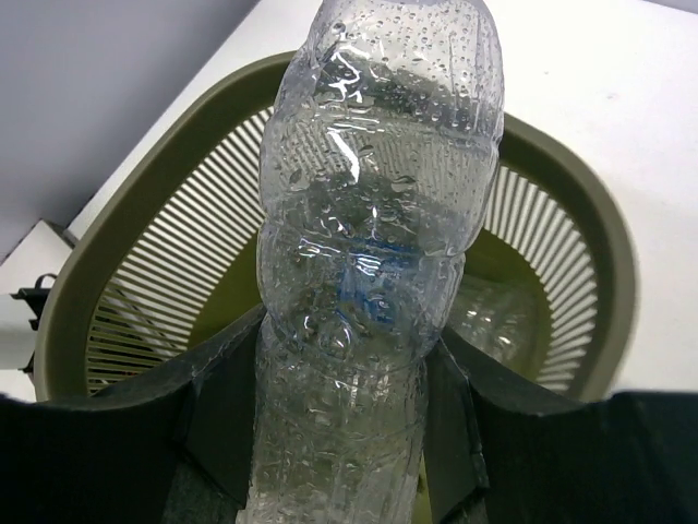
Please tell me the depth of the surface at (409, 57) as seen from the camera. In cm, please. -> 12.4
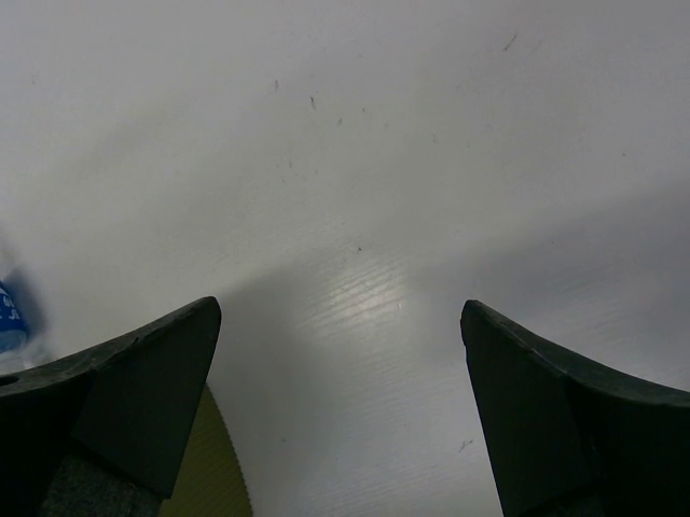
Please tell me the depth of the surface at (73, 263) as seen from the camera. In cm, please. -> 39.3
